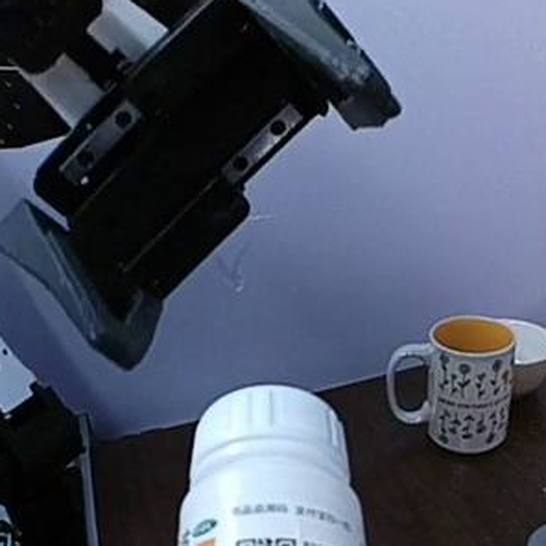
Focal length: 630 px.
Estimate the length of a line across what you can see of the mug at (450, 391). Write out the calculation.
Real size ≈ 13.4 cm
Opposite edges: (448, 448), (453, 317)
Apparent size = √((453 - 448)² + (448 - 317)²) = 131 px
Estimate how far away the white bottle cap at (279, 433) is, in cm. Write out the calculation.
Real size ≈ 2.7 cm
Opposite edges: (195, 435), (343, 433)
Apparent size = √((343 - 195)² + (435 - 433)²) = 148 px
Distance = focal length × real size / apparent size = 630 × 2.7 / 148 = 11.5 cm
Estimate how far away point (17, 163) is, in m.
0.622
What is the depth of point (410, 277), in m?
0.813
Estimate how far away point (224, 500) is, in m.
0.095
